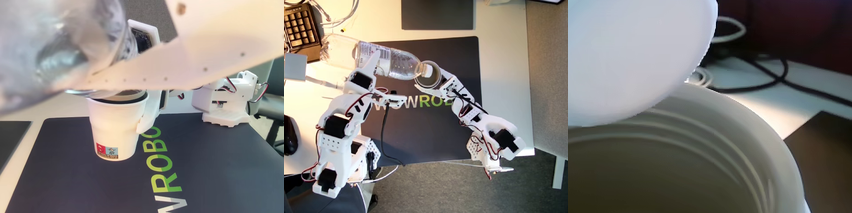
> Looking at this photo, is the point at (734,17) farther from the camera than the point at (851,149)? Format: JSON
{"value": true}
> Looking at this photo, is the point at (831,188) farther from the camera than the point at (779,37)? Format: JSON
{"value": false}
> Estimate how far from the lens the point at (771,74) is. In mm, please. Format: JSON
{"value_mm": 453}
